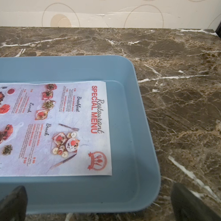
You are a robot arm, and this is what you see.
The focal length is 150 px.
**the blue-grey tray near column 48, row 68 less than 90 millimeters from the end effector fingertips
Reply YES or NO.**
NO

